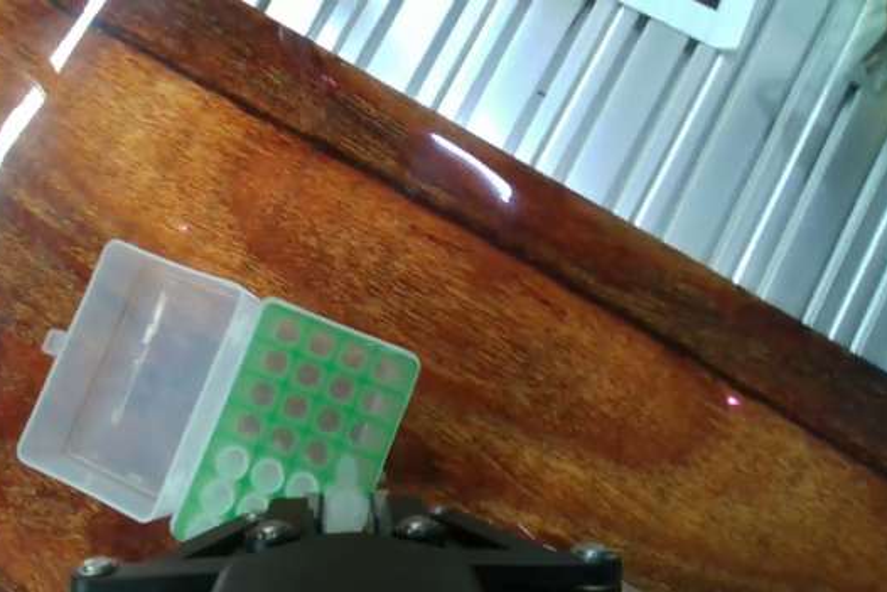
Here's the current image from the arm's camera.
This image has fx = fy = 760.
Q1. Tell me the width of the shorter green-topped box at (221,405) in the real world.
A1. 12 centimetres

